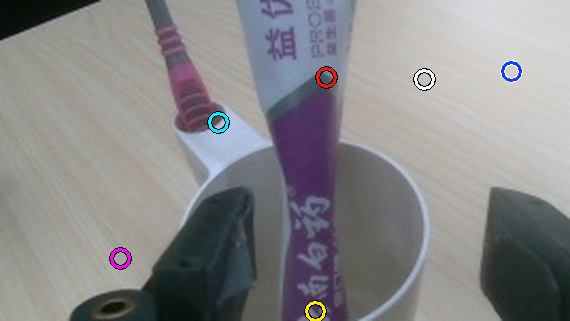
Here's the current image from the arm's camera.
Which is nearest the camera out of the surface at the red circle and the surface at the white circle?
The surface at the red circle.
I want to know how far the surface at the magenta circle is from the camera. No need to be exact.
267 mm.
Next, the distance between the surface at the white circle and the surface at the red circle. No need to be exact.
241 mm.
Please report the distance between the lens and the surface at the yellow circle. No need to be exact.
147 mm.
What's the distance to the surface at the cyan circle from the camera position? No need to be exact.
190 mm.
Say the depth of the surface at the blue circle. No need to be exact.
337 mm.
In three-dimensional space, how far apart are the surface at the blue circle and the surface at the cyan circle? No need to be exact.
251 mm.
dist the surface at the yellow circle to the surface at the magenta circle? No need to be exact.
158 mm.
